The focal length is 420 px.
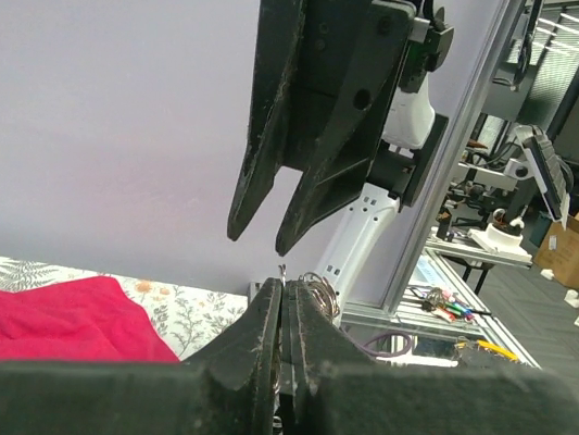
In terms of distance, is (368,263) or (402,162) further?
(368,263)

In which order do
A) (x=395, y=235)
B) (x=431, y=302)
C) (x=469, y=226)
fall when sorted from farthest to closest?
(x=469, y=226)
(x=431, y=302)
(x=395, y=235)

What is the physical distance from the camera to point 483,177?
92.7 cm

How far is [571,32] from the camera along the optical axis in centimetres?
367.6

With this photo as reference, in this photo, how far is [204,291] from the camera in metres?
0.79

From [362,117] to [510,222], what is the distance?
1.38 m

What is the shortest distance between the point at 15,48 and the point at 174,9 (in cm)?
25.5

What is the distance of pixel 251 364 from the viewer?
7.2cm

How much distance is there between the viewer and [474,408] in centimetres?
3.1

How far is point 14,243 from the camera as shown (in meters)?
0.77

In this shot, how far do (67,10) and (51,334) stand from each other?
48.1cm

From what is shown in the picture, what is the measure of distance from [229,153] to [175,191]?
12.2 centimetres

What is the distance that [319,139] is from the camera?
0.20 meters

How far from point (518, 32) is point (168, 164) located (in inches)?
24.80

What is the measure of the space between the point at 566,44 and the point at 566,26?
143 millimetres

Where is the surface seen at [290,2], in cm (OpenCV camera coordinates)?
(0.0, -9.9, 19.9)

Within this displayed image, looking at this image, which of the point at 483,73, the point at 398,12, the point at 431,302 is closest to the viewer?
the point at 398,12

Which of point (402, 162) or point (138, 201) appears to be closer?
point (402, 162)

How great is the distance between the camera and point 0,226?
76.2 cm

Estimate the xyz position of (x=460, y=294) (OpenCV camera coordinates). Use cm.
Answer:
(43.7, 19.6, 107.0)

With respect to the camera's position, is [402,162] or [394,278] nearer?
[402,162]

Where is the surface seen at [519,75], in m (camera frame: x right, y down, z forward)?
(0.362, -0.223, 0.667)

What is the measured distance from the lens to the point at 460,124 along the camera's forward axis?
75.4 centimetres
